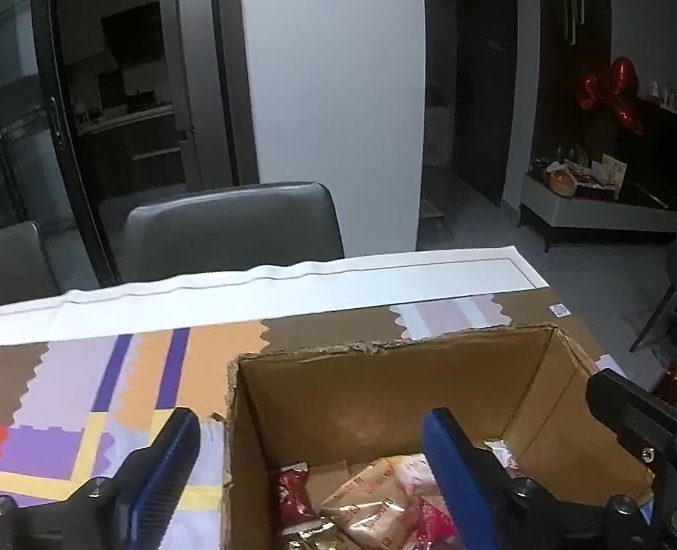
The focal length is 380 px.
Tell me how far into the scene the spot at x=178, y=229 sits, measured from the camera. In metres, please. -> Roughly 0.585 m.
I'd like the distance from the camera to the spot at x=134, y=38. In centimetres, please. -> Roughly 248.2 cm.
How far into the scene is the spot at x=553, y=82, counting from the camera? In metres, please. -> Roughly 1.873 m.
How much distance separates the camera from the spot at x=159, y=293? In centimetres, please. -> Roughly 53.8 cm.
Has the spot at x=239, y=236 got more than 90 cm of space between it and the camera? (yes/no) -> No.
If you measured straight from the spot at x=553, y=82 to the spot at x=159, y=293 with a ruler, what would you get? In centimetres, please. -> Roughly 248.2 cm.
